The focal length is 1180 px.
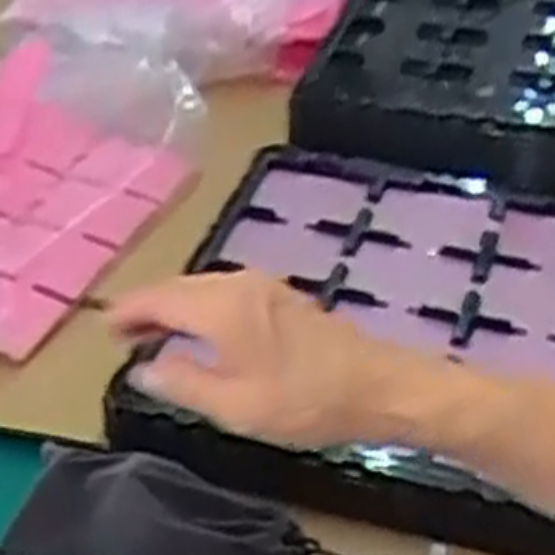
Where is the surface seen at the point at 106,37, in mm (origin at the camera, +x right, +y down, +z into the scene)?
(-161, -225, 1119)

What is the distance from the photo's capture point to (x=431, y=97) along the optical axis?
1.069 meters

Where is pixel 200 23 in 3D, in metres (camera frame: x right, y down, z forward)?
(-0.074, -0.242, 1.145)

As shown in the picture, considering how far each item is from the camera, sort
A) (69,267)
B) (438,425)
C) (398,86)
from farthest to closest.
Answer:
(398,86)
(69,267)
(438,425)

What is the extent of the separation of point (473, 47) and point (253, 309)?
675 millimetres

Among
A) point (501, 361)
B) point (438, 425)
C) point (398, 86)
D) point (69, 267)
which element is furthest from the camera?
point (398, 86)

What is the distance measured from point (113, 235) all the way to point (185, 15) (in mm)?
267

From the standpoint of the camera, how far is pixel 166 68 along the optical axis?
1.094 metres

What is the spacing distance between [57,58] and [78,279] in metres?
0.254

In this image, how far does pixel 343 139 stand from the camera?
3.388 feet

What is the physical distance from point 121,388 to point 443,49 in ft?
1.634

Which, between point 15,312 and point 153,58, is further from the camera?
point 153,58

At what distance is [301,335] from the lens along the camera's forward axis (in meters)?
0.529

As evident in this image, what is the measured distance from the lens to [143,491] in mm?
714

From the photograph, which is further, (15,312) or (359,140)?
(359,140)

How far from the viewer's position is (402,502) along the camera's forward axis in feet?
2.417

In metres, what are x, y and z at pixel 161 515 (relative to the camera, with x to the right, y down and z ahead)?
(-0.070, 0.144, 0.707)

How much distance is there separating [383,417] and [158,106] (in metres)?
0.624

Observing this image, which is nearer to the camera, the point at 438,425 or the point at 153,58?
the point at 438,425

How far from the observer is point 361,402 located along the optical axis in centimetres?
50.7

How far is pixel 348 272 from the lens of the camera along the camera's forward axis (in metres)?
0.910

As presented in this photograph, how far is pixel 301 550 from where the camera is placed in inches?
27.93

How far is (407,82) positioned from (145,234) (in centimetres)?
27.2
